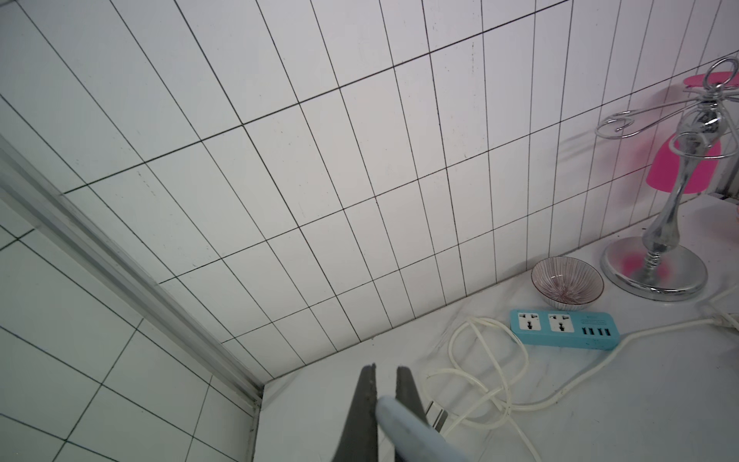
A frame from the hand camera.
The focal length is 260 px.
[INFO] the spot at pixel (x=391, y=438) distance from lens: 6.1 centimeters.
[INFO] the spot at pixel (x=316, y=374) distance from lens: 53.3 centimeters.
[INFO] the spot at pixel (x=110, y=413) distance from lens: 31.6 centimeters.
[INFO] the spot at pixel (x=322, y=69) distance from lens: 32.0 centimeters.
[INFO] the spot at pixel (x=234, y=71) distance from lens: 29.9 centimeters.
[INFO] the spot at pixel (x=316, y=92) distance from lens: 33.1 centimeters.
